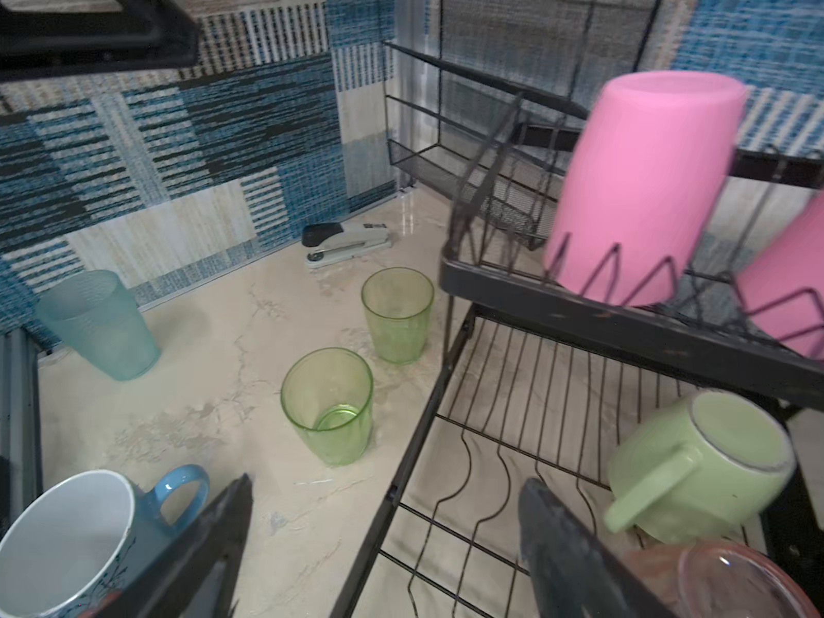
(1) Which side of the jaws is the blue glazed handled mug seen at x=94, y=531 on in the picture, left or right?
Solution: Left.
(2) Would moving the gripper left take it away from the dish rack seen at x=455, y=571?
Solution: Yes.
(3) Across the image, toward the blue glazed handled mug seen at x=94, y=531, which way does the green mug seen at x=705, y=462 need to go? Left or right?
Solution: Left.
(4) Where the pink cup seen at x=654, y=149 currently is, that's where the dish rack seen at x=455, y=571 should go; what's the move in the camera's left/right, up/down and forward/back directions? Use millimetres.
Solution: 71 millimetres right, 276 millimetres up, 123 millimetres back.
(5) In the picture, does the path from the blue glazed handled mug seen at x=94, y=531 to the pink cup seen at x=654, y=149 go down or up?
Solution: Up.
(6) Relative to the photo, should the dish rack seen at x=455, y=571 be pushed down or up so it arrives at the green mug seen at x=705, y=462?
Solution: Up.
